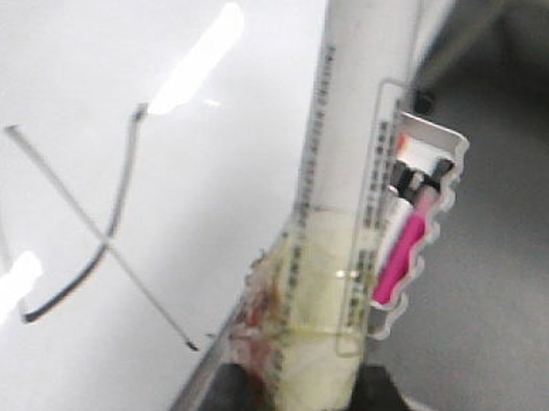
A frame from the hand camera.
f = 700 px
The white marker near (358, 163) lies at roughly 107mm from the camera.
The white marker near (358, 163) and the whiteboard near (19, 34) are 218mm apart.
The distance between the camera and the whiteboard near (19, 34) comes out to 283mm.
The distance from the camera to pixel (247, 217) is 331mm.
Subtracting the depth of pixel (352, 206) from that of pixel (505, 325) gives 1167mm.
The estimated depth of pixel (139, 68) from the camera is 312mm.
From the viewpoint of this photo, pixel (342, 87) is 107mm away.
